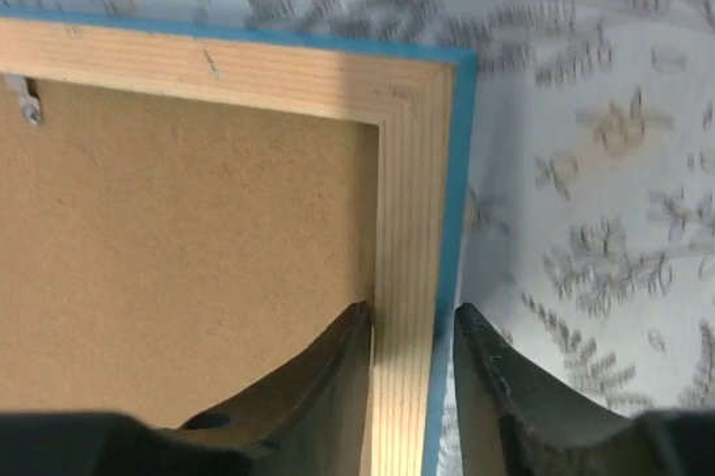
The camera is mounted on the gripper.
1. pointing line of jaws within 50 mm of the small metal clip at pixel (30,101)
No
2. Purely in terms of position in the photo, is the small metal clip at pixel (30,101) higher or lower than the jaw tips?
Higher
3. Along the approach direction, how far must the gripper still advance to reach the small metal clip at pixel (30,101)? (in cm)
Roughly 5.9 cm
